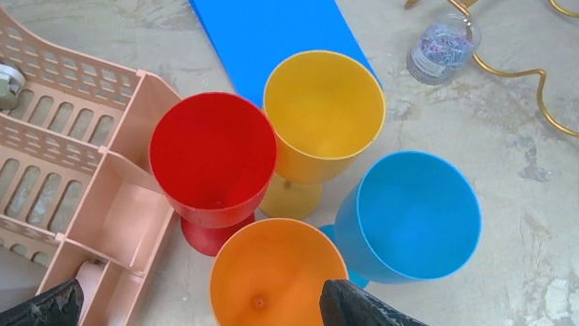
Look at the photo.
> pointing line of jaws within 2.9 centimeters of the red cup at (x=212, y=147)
No.
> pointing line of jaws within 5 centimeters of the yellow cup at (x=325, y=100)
No.
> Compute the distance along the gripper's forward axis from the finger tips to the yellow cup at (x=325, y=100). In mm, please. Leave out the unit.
209
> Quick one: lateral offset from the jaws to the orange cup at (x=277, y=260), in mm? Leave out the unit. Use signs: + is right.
+42
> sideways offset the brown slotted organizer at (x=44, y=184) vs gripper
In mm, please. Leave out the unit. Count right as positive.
-185
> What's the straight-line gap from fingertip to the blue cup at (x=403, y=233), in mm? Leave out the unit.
230
